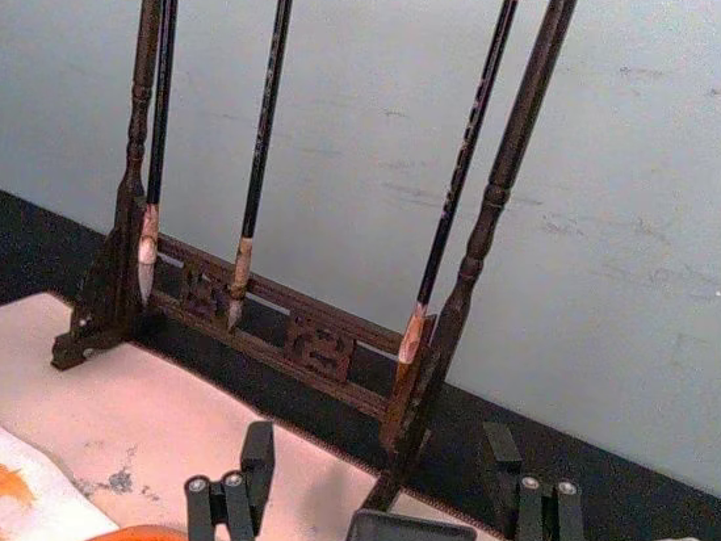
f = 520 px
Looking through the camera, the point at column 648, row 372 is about 0.409 m away.
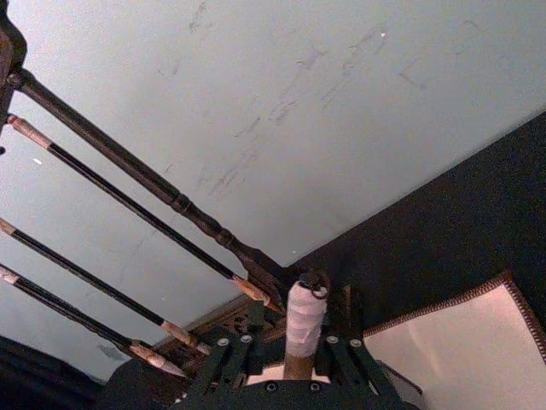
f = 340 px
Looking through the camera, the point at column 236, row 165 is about 0.408 m away.
